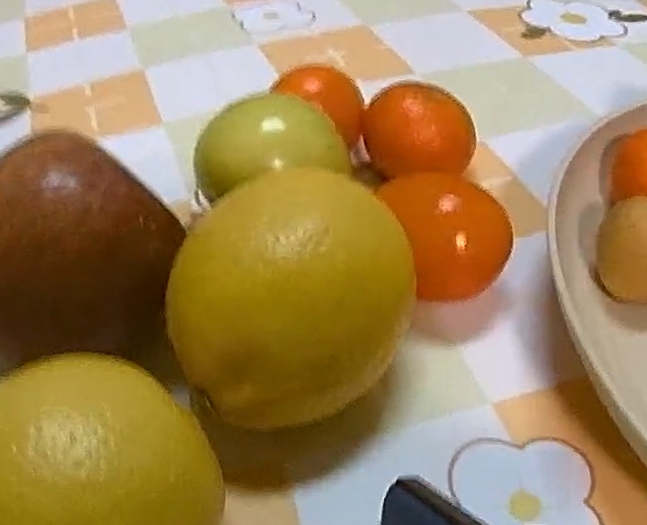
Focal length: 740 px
Q1. What distance is there between the spot at (232, 477) and the spot at (322, 452)?
(A) 75 millimetres
(B) 41 millimetres
(C) 23 millimetres
A1. (C) 23 millimetres

Q2. What distance is there between the spot at (304, 486) and the spot at (514, 421)?
(A) 119 millimetres
(B) 26 millimetres
(C) 55 millimetres
A2. (C) 55 millimetres

Q3. What distance is there between the spot at (97, 32) and the spot at (508, 474)?
(A) 511 millimetres
(B) 311 millimetres
(C) 839 millimetres
A3. (B) 311 millimetres

Q4. What's the distance from my viewpoint to the spot at (514, 421)?
(A) 616 millimetres
(B) 179 millimetres
(C) 270 millimetres
(D) 408 millimetres
A4. (B) 179 millimetres

Q5. Which of the spot at (508, 474) and the spot at (615, 204) is the camera farther from?
(A) the spot at (615, 204)
(B) the spot at (508, 474)
A5. (A) the spot at (615, 204)

Q6. please estimate depth for the spot at (304, 486)
(A) 681 millimetres
(B) 168 millimetres
(C) 1371 millimetres
(D) 338 millimetres
A6. (B) 168 millimetres

Q7. the depth at the spot at (97, 32)?
(A) 368 millimetres
(B) 110 millimetres
(C) 202 millimetres
(D) 60 millimetres
A7. (A) 368 millimetres

